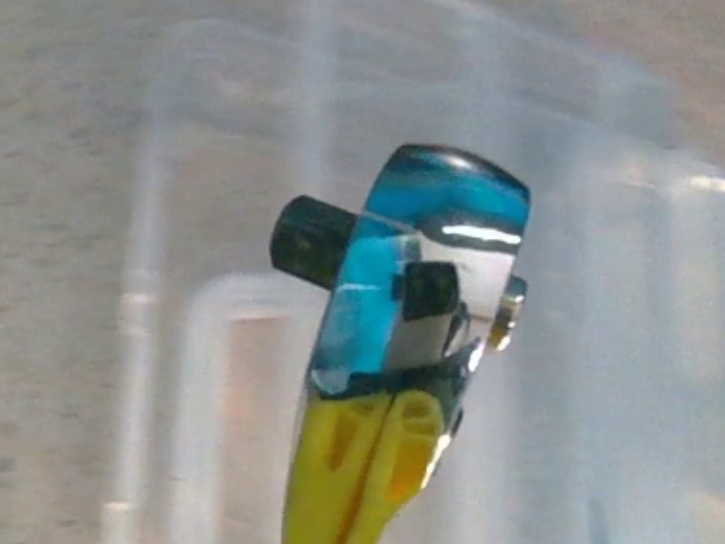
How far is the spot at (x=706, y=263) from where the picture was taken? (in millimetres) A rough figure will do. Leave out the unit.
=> 466
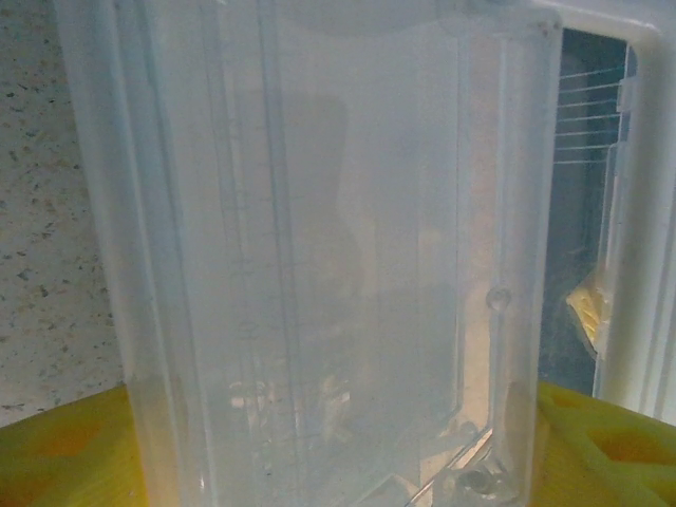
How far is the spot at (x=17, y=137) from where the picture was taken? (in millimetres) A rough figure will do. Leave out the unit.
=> 142
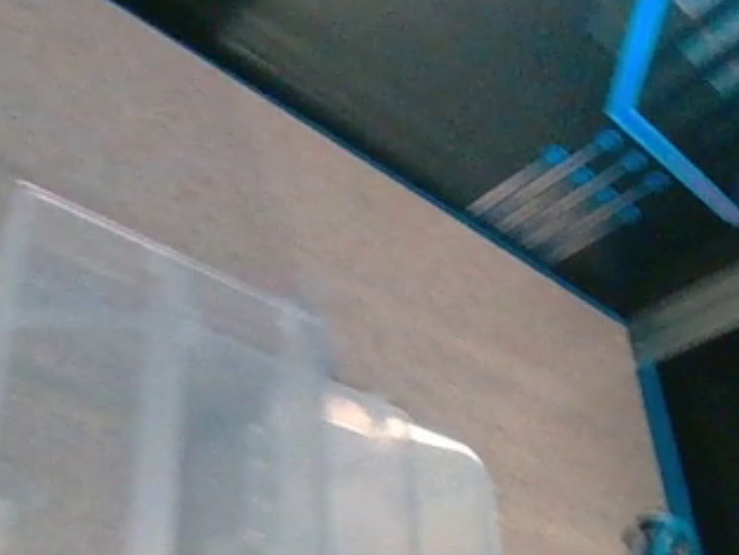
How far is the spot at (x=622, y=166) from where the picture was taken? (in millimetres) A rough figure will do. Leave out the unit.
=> 756
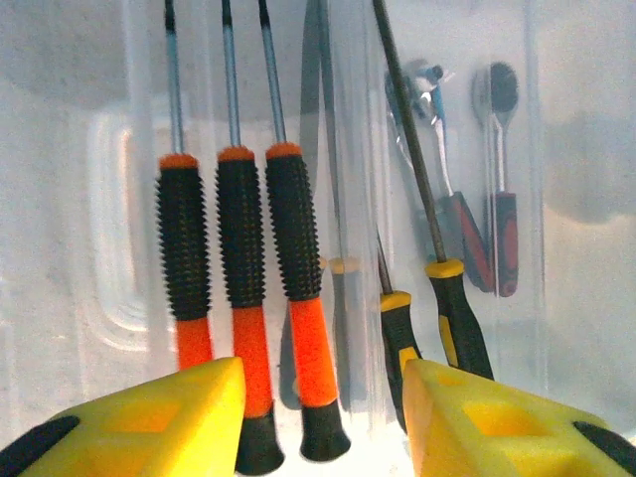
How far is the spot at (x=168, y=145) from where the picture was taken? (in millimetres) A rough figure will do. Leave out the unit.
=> 215
